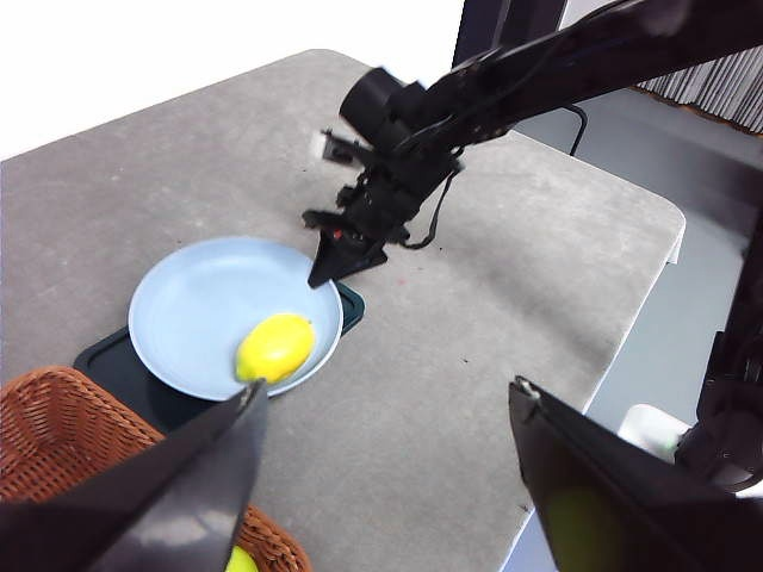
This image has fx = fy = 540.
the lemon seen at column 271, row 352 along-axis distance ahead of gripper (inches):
13.2
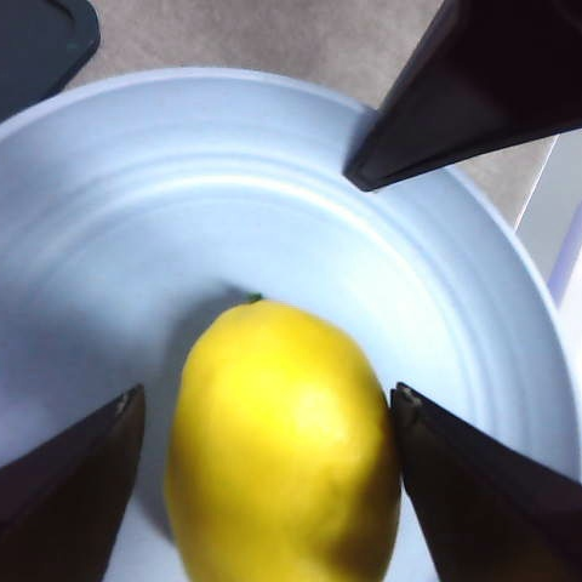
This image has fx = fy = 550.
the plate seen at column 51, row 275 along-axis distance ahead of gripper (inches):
2.5
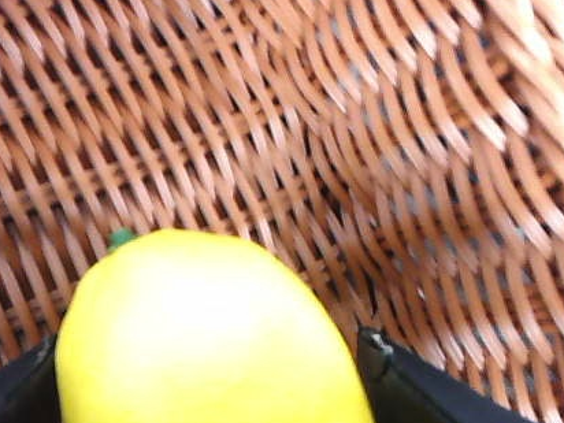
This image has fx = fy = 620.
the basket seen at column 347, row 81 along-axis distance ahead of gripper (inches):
1.3
